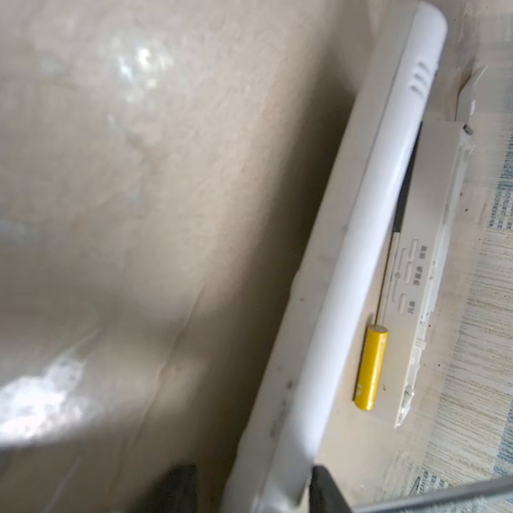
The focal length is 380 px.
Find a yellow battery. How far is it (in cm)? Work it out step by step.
Location: (377, 333)
Edge pixels: (362, 409), (378, 325)
Size in pixels = √((378 - 362)² + (409 - 325)²) = 86 px
True size ≈ 4.5 cm
Depth = focal length · true size / size in pixels = 380 · 4.5 / 86 = 19.9 cm
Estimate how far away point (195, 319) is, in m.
0.09
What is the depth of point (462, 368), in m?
0.68
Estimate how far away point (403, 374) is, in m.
0.20
